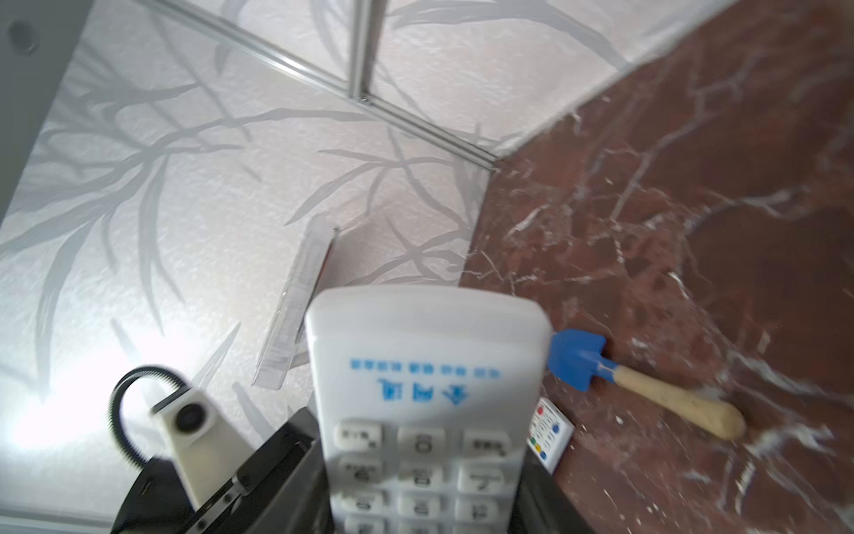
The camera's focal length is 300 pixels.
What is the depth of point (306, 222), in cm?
74.0
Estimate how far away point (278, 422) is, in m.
0.727
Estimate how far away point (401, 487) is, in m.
0.070
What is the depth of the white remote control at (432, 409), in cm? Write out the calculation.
Physical size ~ 4.5 cm
Opposite edges: (317, 409), (533, 409)
Size in the image = 533 - 317 = 216 px
Distance = focal length * physical size / size in the image = 300 * 4.5 / 216 = 6.2 cm
